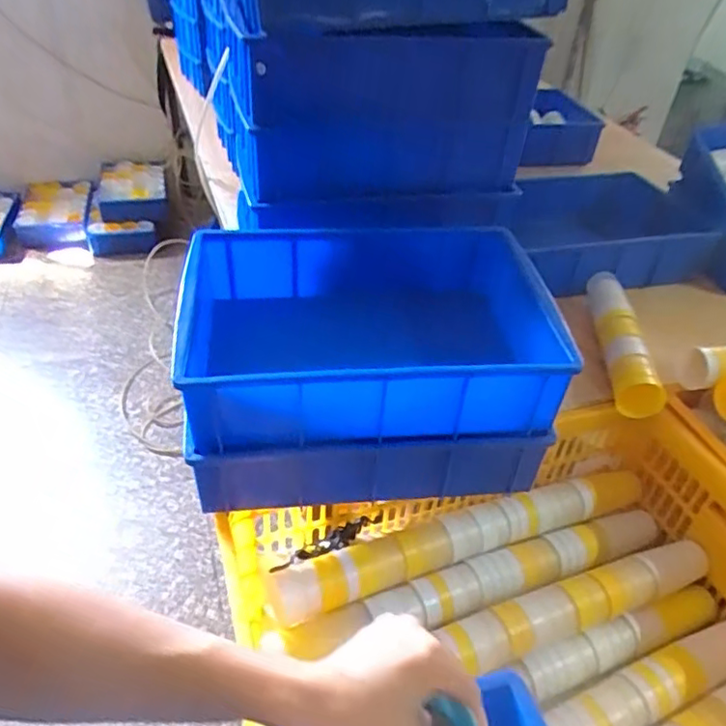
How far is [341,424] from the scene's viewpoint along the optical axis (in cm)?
62.9

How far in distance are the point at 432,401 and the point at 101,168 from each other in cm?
222.1

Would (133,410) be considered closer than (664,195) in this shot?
No

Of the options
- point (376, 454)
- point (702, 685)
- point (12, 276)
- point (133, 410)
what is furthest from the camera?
point (12, 276)

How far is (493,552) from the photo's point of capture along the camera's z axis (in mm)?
811

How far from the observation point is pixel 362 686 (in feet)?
1.13

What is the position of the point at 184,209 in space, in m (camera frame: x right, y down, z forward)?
(-0.753, -0.647, 2.566)

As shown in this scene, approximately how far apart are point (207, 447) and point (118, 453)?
48.07 inches

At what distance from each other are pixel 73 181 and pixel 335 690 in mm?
2503

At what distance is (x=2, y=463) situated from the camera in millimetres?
1779

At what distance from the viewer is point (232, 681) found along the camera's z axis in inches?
13.49

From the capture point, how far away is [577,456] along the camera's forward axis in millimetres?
906

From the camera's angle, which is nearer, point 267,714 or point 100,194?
point 267,714

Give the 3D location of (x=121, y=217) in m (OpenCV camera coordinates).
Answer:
(-0.955, -0.574, 2.399)

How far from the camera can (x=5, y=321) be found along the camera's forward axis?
2009mm

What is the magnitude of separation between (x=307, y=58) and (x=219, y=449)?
1.726 feet

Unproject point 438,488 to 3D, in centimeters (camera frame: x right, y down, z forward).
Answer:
(8.7, 14.3, 69.5)

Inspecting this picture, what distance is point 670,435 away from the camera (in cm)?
84.1

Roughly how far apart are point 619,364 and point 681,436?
12.6cm

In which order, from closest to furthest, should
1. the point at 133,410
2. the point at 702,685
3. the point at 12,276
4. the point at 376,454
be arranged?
the point at 376,454 < the point at 702,685 < the point at 133,410 < the point at 12,276

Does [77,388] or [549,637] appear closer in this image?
[549,637]

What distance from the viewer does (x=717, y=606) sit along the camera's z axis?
0.82m

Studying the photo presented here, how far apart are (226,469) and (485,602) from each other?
37.3 cm
